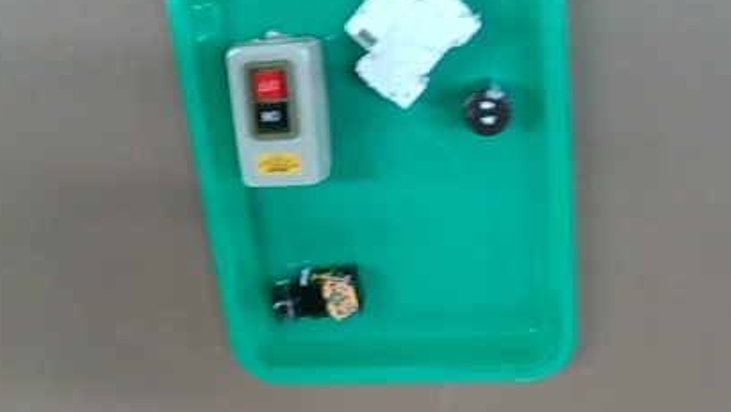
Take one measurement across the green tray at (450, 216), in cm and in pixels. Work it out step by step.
Real span: about 26.1 cm
Edges: (195, 157), (569, 140)
Span in the image = sqrt((569 - 195)^2 + (157 - 140)^2) = 374 px
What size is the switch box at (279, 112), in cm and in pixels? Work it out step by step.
Real span: about 10.0 cm
Edges: (271, 36), (288, 185)
Span in the image = sqrt((288 - 271)^2 + (185 - 36)^2) = 150 px
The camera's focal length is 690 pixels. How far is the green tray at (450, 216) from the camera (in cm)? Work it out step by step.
Distance from the camera = focal length * real span / span in the image = 690 * 26.1 / 374 = 48.2 cm
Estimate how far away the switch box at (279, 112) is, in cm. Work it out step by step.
Distance from the camera = focal length * real span / span in the image = 690 * 10.0 / 150 = 46.0 cm
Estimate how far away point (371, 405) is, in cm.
57.3
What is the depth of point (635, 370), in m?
0.523
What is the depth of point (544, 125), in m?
0.455
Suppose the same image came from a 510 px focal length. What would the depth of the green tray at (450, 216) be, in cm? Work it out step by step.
Distance from the camera = focal length * real span / span in the image = 510 * 26.1 / 374 = 35.6 cm
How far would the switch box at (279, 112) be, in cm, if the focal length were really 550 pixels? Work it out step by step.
Distance from the camera = focal length * real span / span in the image = 550 * 10.0 / 150 = 36.7 cm
